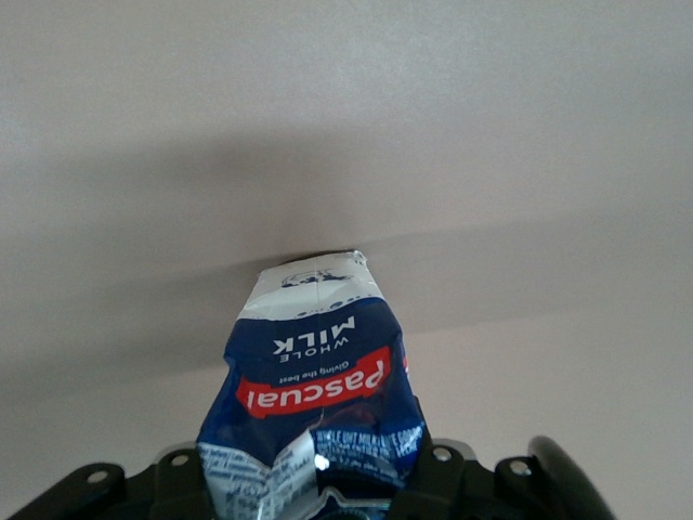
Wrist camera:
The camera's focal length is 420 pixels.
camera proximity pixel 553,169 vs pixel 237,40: Pixel 237,40
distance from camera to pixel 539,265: 32.4 cm
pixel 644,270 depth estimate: 33.3 cm
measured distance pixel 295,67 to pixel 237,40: 3.7 cm
